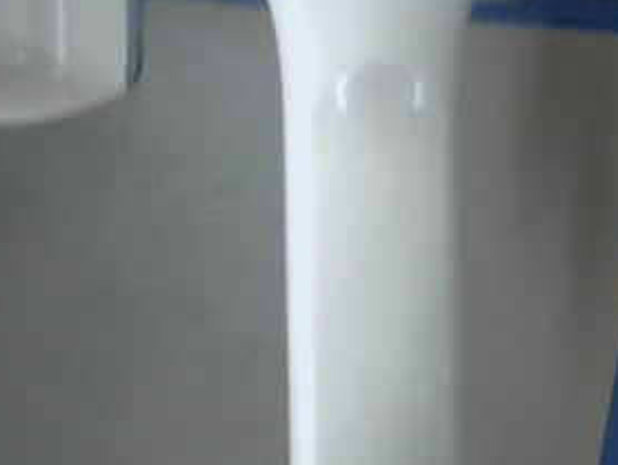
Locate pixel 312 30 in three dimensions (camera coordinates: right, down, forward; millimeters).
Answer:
(0, -27, 139)

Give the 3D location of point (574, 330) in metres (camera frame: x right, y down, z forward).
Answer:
(0.073, 0.027, 0.282)

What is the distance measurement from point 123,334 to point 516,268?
11.8cm

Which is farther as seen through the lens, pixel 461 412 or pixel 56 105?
pixel 56 105

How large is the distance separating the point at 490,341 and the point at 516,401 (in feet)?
0.067

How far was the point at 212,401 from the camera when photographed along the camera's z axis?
311 mm

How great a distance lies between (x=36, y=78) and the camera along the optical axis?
282 mm

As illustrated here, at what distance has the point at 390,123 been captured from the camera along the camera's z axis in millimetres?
137

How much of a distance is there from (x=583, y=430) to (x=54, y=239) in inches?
6.41

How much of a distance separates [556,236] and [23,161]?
0.150 meters

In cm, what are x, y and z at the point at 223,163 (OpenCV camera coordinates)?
(-2.4, -1.9, 28.5)

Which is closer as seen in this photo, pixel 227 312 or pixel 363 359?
pixel 363 359

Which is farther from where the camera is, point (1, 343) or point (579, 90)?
point (1, 343)

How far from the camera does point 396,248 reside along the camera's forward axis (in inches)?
5.39

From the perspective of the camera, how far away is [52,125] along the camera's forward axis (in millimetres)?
289

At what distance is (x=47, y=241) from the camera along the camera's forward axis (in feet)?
0.991

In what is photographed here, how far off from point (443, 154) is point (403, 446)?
1.55 inches

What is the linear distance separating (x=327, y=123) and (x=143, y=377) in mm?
191

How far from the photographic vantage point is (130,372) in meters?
0.312

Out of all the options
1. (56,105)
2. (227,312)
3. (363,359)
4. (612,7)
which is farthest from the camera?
(227,312)

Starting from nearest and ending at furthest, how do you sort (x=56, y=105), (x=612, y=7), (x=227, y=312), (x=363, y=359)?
(x=363, y=359) → (x=612, y=7) → (x=56, y=105) → (x=227, y=312)

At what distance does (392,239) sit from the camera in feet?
0.449

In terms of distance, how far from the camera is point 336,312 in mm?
137
